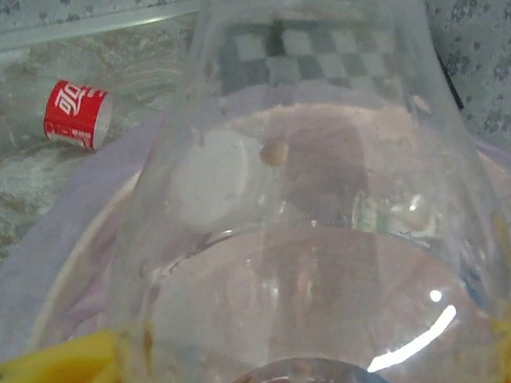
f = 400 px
Q1. Relative to my fingertips, how far to the side is the red label at (73, 106)?
A1. Left 229 mm

Q2. Measured only along the gripper's pointing direction, how far away from the fingertips is the red label at (73, 106)?
A2. 309 mm

